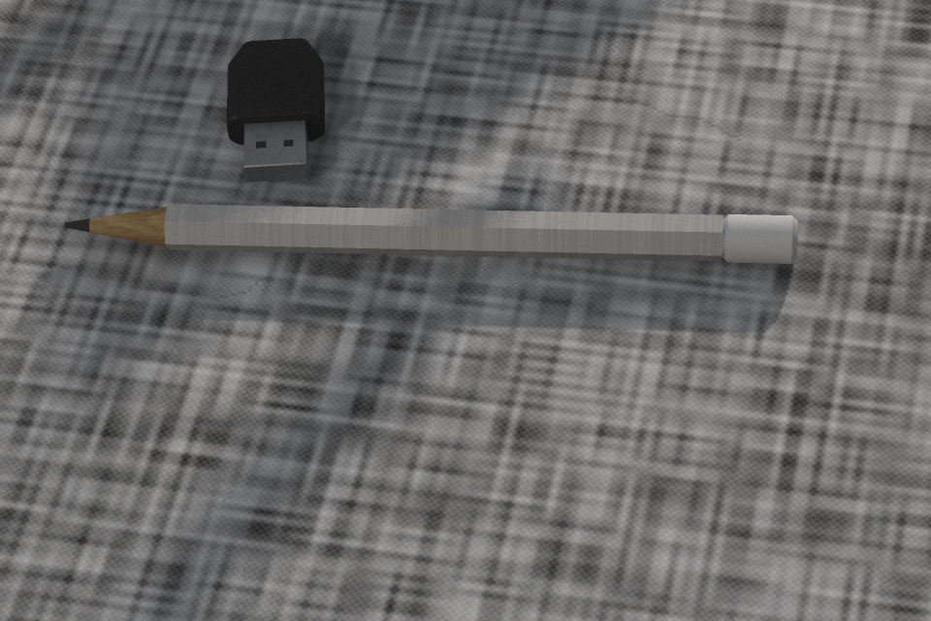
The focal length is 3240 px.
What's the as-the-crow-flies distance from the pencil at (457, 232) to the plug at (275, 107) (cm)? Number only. 4.9
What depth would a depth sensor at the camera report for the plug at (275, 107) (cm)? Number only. 62.7
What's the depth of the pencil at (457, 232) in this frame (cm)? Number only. 60.2
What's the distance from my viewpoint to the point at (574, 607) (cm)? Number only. 55.1
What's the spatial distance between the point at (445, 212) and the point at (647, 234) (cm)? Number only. 3.8
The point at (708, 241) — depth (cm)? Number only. 59.9
